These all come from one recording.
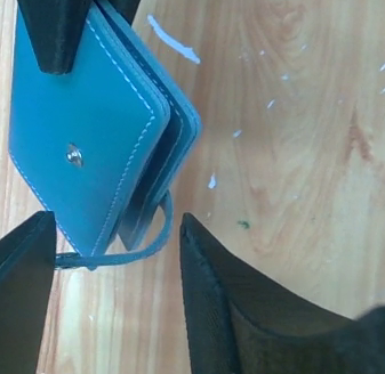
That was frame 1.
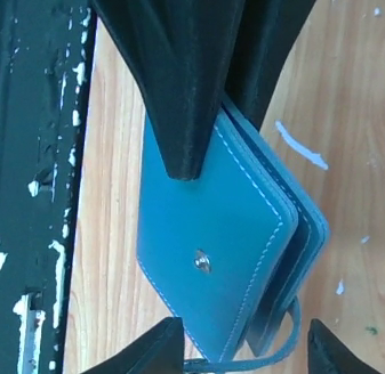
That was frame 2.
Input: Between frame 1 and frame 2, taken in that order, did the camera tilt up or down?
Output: Up.
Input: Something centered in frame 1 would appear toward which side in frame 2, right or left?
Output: Right.
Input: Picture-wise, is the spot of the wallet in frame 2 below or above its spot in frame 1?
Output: Below.
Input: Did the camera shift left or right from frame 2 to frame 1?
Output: Right.
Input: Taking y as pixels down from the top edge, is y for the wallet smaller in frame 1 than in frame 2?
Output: Yes.
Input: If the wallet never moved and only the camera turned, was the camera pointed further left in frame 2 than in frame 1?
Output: Yes.
